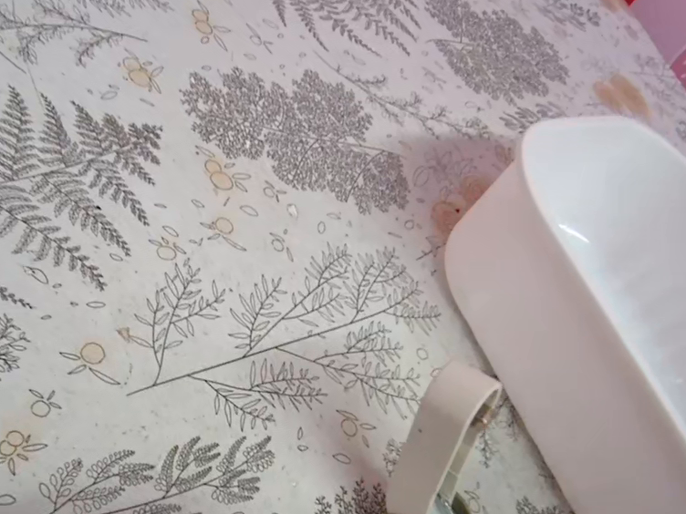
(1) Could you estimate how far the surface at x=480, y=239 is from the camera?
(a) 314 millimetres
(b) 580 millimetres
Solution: a
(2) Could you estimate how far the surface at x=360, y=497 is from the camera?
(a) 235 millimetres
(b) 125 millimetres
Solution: a
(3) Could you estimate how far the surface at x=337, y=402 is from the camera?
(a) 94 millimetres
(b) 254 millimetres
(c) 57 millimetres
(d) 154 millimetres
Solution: b
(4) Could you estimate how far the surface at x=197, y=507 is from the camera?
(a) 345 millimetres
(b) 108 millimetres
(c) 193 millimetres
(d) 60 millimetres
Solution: c
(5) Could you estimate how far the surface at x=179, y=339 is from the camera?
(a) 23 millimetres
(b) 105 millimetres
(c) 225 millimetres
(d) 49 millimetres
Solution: c
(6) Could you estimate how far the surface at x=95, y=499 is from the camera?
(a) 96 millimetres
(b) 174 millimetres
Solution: b
